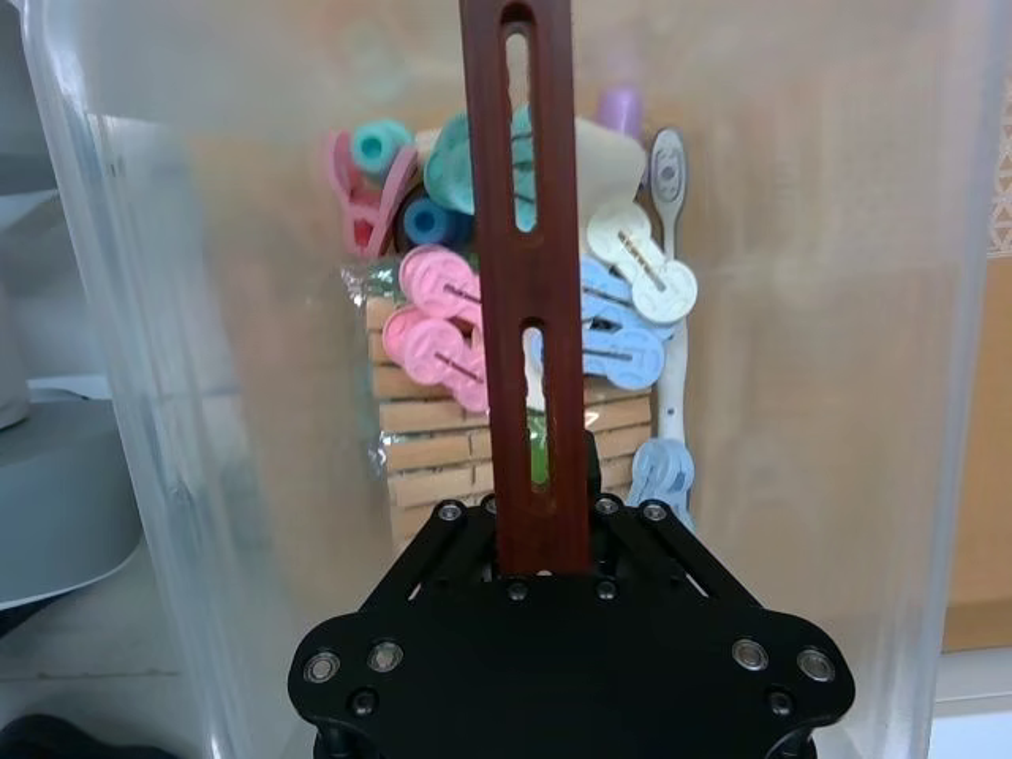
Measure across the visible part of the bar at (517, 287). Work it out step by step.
Physical size ~ 2.0 cm
Edge pixels: (483, 289), (578, 285)
Size in the image = sqrt((578 - 483)**2 + (289 - 285)**2) = 95 px
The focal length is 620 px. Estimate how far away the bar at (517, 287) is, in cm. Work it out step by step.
Depth = focal length * physical size / size in the image = 620 * 2.0 / 95 = 13.1 cm
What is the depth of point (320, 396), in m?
0.31
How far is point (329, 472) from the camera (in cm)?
31.8
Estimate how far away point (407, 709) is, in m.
0.10
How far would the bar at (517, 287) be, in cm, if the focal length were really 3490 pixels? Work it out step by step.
Depth = focal length * physical size / size in the image = 3490 * 2.0 / 95 = 73.5 cm
